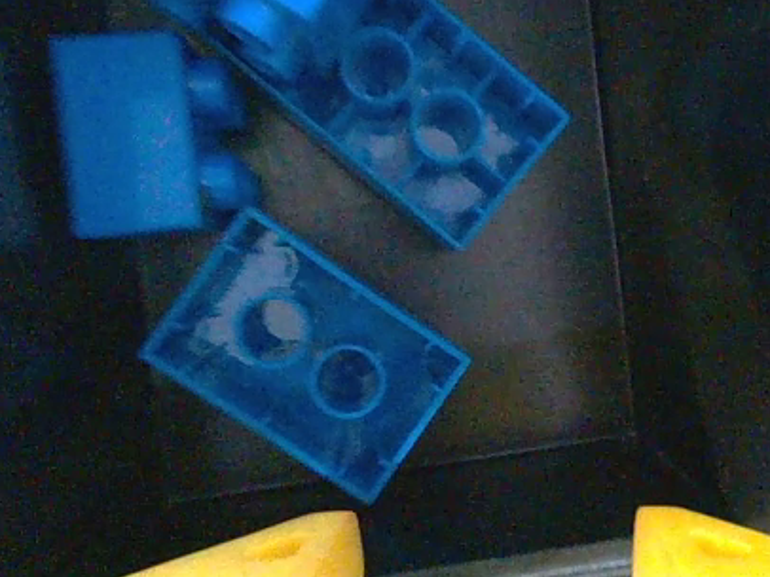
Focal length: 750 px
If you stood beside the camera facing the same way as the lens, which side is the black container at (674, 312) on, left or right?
Right
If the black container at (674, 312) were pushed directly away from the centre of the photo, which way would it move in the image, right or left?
Right
